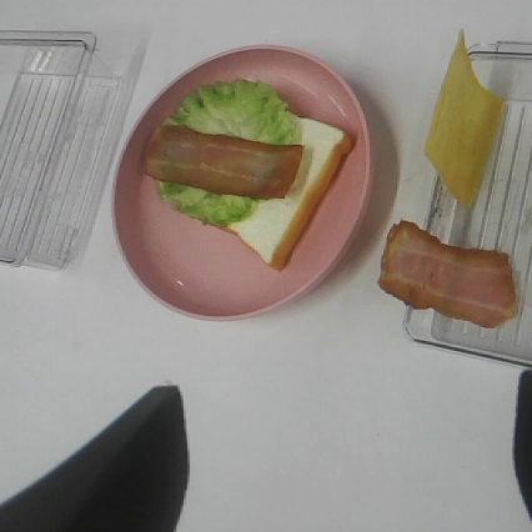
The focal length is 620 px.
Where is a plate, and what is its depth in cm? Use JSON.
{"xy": [191, 264], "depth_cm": 46.6}
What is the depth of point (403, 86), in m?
0.45
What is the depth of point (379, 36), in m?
0.47
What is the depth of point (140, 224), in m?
0.48
